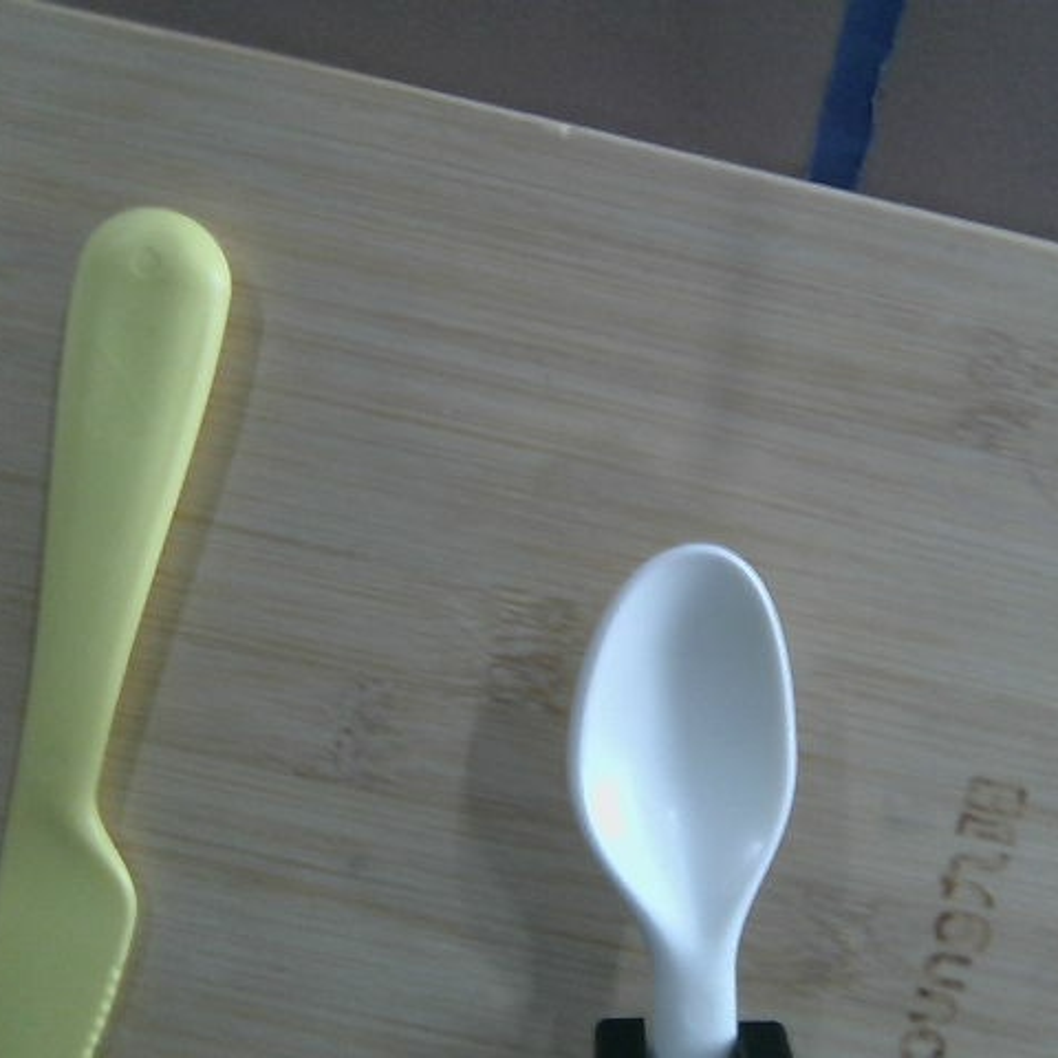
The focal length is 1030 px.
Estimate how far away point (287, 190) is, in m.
0.162
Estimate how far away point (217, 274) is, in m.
0.156
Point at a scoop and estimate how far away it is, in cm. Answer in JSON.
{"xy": [686, 730], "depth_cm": 15.6}
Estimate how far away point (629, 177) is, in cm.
16.2
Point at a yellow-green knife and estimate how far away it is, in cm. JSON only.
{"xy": [102, 618], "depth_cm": 16.1}
